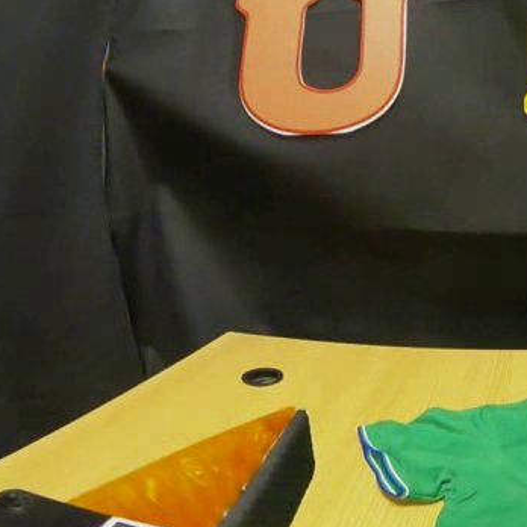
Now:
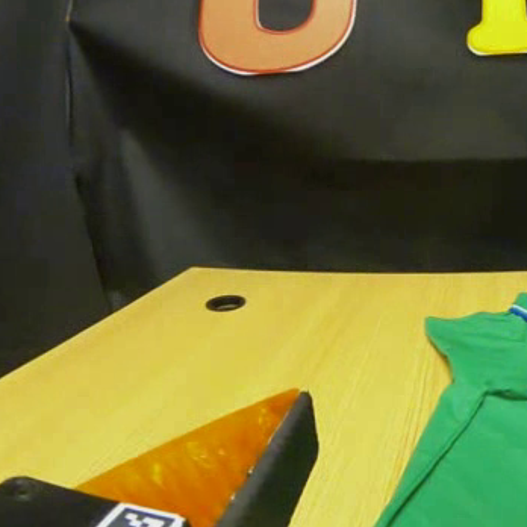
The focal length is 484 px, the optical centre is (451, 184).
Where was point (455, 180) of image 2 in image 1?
[509, 256]
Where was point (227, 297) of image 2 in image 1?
[265, 370]
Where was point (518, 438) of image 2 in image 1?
out of view
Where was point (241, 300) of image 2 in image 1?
[279, 374]
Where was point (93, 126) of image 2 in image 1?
[128, 178]
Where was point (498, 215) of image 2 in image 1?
out of view
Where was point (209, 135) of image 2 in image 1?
[250, 196]
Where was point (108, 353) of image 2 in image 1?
[135, 428]
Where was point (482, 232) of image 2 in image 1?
out of view
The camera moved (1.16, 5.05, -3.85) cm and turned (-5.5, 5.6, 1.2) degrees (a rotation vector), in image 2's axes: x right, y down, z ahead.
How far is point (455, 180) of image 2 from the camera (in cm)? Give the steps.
Match in image 1: (509, 256)
Lens distortion: too large to triangulate
Depth ≈ 66.5 cm
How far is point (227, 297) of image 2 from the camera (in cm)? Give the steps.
Match in image 1: (265, 370)
Lens distortion: too large to triangulate
Depth ≈ 55.1 cm
